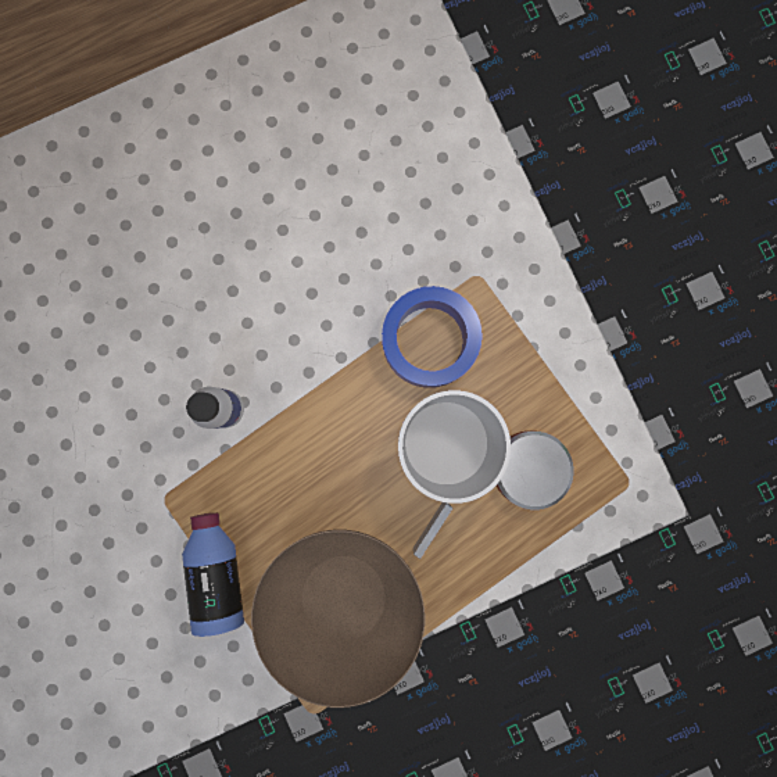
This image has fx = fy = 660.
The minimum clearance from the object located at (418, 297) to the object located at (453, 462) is 10 millimetres.
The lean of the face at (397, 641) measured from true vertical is 33 degrees.
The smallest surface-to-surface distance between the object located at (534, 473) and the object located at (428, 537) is 55 millimetres.
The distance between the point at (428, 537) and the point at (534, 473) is 134 millimetres.
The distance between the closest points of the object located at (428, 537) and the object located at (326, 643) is 17 millimetres.
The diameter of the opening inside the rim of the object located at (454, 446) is 102 millimetres.
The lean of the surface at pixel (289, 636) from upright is 37 degrees.
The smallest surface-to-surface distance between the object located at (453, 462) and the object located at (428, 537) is 11 millimetres.
